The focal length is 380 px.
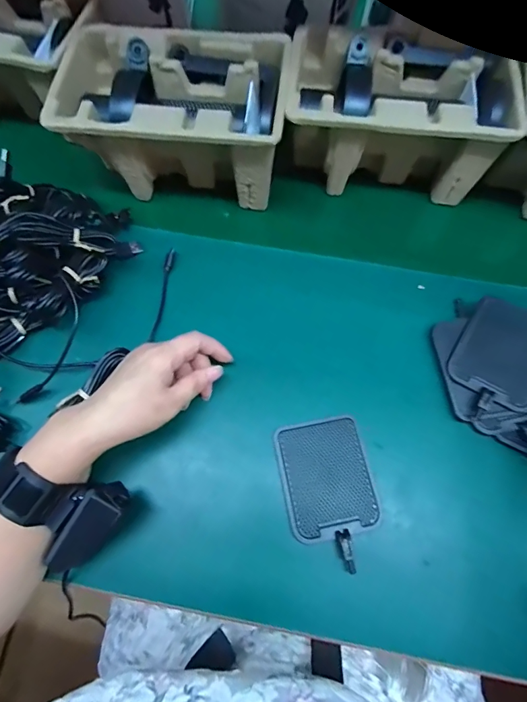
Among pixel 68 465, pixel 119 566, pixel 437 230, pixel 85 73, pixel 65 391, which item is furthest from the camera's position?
pixel 437 230

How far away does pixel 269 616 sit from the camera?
1.098ft

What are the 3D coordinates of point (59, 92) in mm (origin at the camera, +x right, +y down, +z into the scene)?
(-201, -255, 376)

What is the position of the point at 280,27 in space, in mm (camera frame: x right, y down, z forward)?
(21, -406, 478)

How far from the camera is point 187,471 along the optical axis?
36.1cm

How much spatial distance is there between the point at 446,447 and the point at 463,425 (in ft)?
0.090

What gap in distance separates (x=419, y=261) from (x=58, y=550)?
0.518m

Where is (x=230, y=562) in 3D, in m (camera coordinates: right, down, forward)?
(-0.030, 0.194, 0.350)

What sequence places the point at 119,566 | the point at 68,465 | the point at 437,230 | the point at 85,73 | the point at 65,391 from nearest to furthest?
the point at 68,465 < the point at 119,566 < the point at 65,391 < the point at 85,73 < the point at 437,230

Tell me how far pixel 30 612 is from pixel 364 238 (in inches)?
33.94

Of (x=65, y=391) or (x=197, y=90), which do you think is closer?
(x=65, y=391)

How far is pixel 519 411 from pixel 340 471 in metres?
0.170

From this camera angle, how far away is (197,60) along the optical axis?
40.5 centimetres

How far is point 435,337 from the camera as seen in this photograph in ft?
1.236

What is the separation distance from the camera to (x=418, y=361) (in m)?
0.395

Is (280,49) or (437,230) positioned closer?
(280,49)

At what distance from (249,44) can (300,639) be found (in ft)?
1.847

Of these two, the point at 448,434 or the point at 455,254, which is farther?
the point at 455,254

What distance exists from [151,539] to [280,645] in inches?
5.41

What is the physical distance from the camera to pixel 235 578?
34.5cm

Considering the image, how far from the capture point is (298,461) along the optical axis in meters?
0.339

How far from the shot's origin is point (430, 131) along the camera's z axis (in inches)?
14.07

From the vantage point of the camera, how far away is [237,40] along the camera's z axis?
1.299 ft
